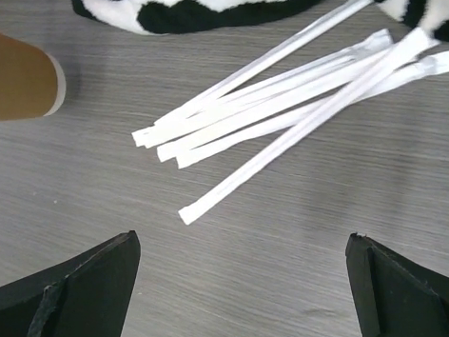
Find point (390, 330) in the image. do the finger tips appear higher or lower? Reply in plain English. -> In the image, the finger tips appear higher than point (390, 330).
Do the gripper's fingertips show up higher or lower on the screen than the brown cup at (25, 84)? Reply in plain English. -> The gripper's fingertips are lower in the image.
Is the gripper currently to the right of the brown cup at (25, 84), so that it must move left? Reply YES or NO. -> YES
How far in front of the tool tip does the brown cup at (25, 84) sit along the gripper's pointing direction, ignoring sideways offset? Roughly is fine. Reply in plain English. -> 7 inches or so.
